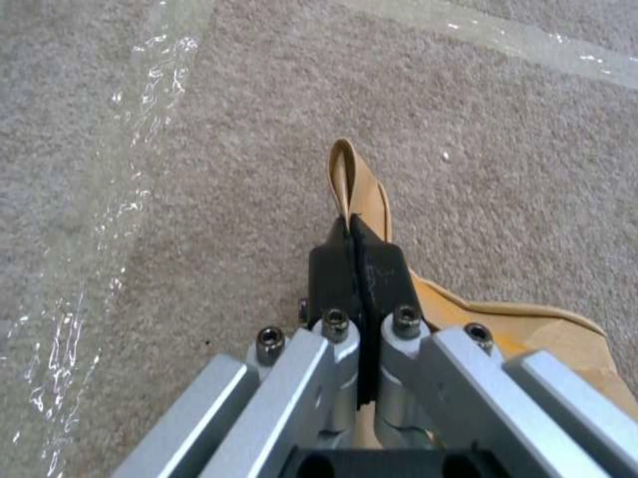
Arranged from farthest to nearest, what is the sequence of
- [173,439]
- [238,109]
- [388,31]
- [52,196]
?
[388,31] → [238,109] → [52,196] → [173,439]

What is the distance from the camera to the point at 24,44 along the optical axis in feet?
0.660

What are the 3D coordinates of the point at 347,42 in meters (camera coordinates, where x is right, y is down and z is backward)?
(0.022, -0.114, -0.250)

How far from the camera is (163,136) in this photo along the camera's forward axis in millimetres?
194

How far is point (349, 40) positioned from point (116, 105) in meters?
0.166

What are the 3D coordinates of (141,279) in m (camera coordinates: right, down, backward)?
(-0.090, 0.015, -0.163)

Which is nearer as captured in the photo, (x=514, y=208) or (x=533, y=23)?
(x=514, y=208)

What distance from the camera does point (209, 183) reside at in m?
0.188

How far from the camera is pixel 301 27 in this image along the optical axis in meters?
0.247

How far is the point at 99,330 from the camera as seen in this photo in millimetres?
151

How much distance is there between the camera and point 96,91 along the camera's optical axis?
198mm

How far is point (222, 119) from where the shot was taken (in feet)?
0.674

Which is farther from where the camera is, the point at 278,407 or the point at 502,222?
the point at 502,222

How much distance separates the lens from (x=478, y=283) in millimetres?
193

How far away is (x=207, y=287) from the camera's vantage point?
0.545 feet

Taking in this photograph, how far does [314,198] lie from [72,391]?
0.446ft

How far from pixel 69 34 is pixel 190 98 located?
86 mm

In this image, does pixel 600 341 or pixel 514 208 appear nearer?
pixel 600 341

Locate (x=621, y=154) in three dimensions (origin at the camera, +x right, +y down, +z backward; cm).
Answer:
(23.7, -5.0, -25.4)

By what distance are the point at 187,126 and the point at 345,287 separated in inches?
5.69

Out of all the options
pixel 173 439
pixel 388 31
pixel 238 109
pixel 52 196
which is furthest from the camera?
pixel 388 31

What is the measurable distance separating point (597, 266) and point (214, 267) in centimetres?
24.0

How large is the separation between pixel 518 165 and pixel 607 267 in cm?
7.4
